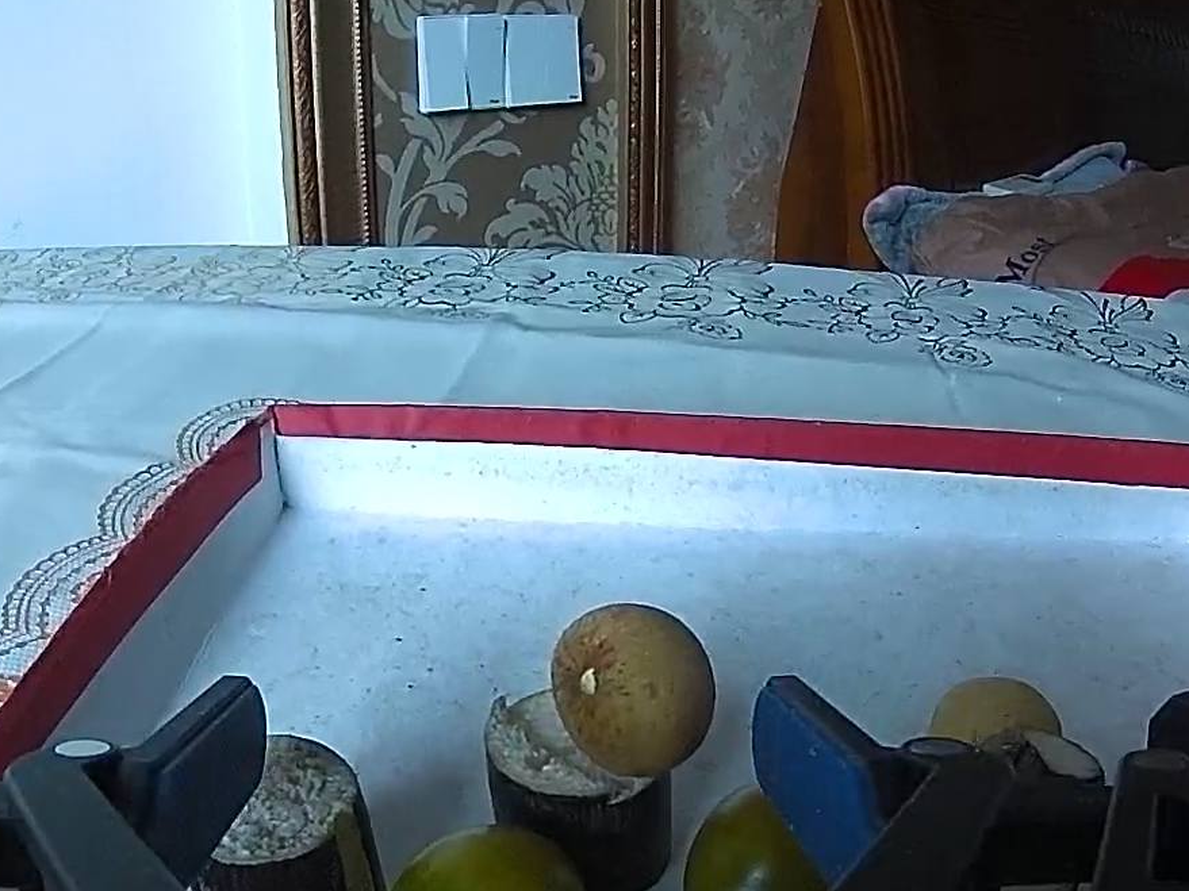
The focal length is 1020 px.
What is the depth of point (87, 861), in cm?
7.4
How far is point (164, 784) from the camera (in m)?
0.11
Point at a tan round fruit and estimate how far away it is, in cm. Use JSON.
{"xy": [977, 707], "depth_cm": 18.7}
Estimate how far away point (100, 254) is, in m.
0.62
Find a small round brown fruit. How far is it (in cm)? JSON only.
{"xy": [631, 671], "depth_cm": 16.2}
